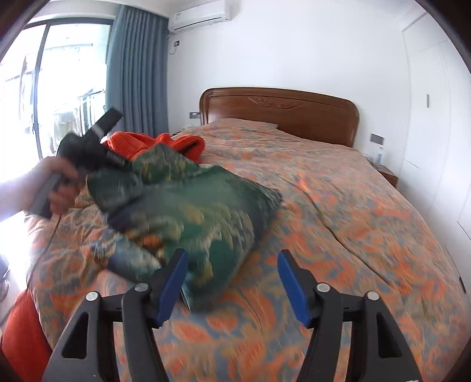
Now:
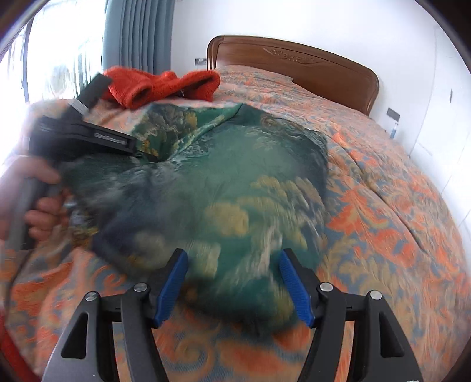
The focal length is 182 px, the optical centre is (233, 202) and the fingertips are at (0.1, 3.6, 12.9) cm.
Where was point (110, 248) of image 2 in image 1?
[121, 264]
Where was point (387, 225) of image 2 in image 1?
[322, 257]
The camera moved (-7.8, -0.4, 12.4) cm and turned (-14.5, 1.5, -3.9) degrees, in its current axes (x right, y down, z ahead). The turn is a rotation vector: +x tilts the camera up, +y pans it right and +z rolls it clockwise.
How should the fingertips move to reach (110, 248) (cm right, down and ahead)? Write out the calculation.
Same point in image 1: (121, 264)
Lens distortion: too large to triangulate
Estimated depth ~ 11.4 cm
Right of the camera ~ -9.6 cm
Down from the camera ~ 3.6 cm
From the fingertips = (right, down, depth) - fingertips = (-9.6, 3.6, 11.4) - (0.1, 3.6, 12.9) = (-9.7, 0.0, -1.5) cm
Between the fingers? no
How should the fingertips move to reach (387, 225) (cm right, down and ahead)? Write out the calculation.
Same point in image 1: (322, 257)
Lens distortion: too large to triangulate
Estimated depth ~ 19.9 cm
Right of the camera ~ 23.4 cm
Down from the camera ~ 3.5 cm
From the fingertips = (right, down, depth) - fingertips = (23.4, 3.5, 19.9) - (0.1, 3.6, 12.9) = (23.3, -0.1, 7.0) cm
Between the fingers? no
